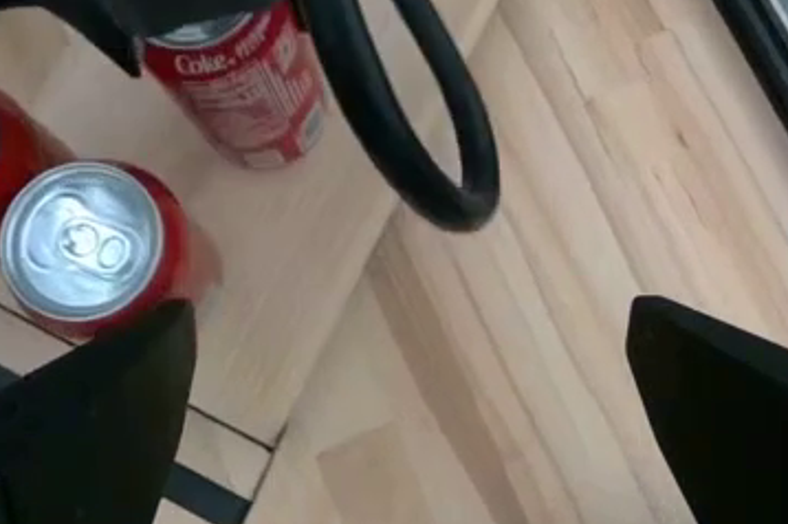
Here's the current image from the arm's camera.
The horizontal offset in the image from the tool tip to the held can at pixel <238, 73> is five centimetres to the left.
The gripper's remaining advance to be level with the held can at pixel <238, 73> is eighteen centimetres.
